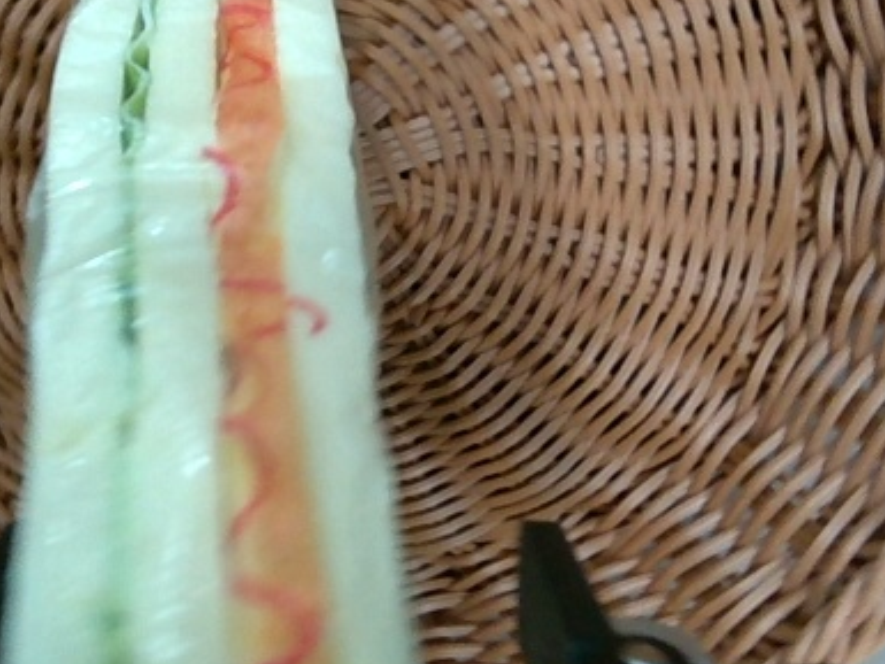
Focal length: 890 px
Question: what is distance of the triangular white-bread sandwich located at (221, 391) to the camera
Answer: Somewhere near 12.8 centimeters.

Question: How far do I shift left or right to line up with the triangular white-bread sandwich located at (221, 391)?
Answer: Best guess: 0.8 centimeters to the left.

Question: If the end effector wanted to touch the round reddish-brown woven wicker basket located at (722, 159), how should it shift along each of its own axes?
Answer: It's 9.0 centimeters to the right, 6.9 centimeters up and 4.0 centimeters forward.

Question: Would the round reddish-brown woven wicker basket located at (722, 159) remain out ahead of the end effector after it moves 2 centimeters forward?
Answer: yes

